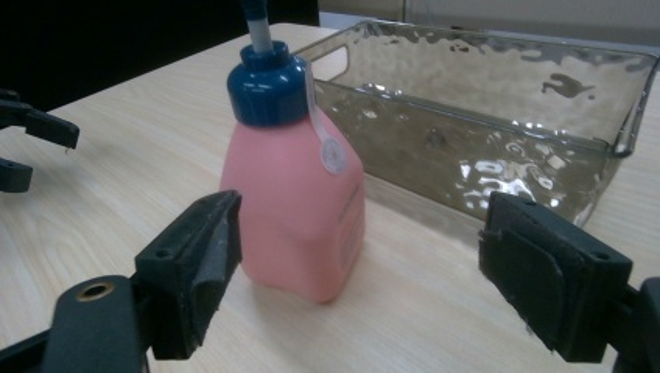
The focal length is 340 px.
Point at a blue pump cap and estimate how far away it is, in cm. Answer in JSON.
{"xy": [266, 80], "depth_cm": 13.5}
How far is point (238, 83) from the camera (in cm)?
13.8
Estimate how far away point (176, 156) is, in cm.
34.2
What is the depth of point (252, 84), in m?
0.135
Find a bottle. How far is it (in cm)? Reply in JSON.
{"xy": [291, 168], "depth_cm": 14.7}
